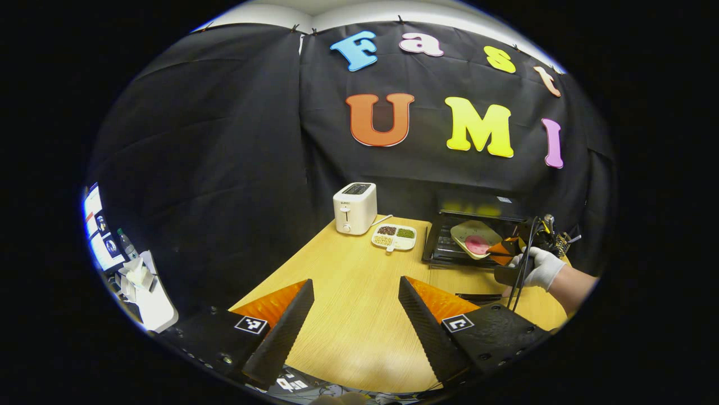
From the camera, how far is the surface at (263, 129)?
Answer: 60.3 cm
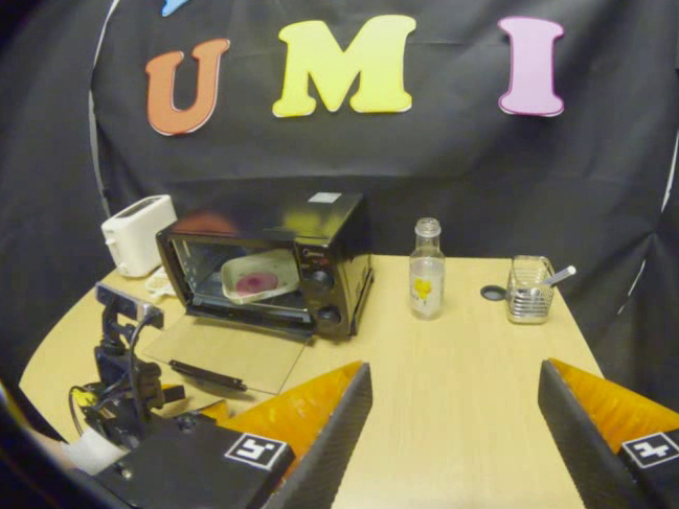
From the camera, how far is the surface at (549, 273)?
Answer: 48.6 cm
